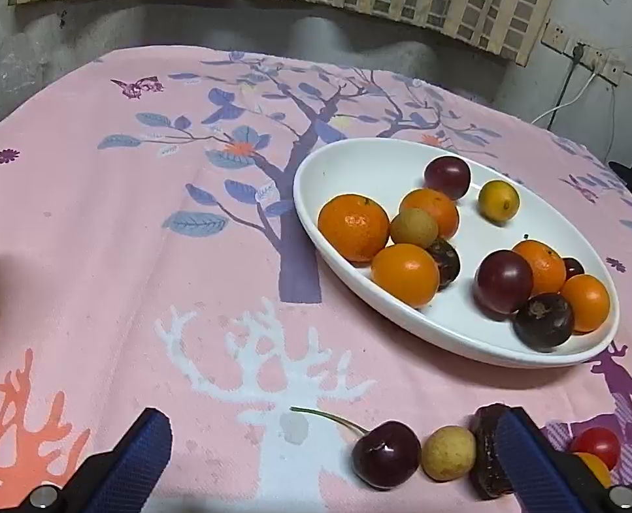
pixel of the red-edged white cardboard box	no red-edged white cardboard box visible
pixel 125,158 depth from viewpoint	11.8 in
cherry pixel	386,455
